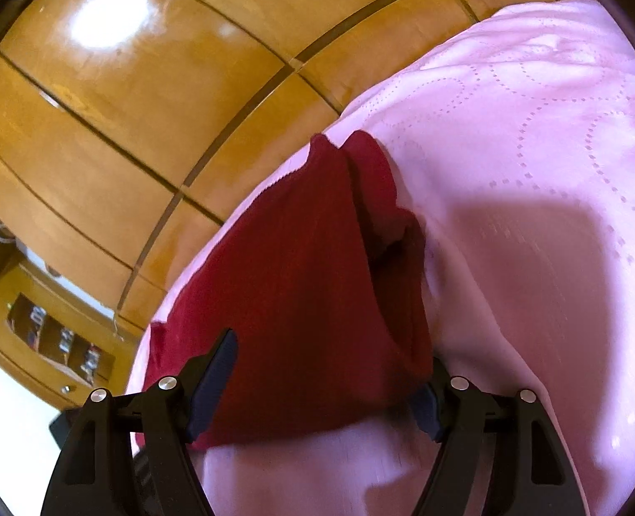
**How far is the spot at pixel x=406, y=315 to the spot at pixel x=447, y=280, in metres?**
Around 0.028 m.

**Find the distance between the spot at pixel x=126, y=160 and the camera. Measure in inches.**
Around 18.9 in.

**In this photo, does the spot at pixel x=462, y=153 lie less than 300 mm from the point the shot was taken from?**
Yes.

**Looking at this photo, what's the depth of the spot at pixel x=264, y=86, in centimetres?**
Around 43.4 cm.

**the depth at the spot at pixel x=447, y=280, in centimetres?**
Around 11.5 cm.

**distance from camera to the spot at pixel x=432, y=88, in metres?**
Around 0.220 m.

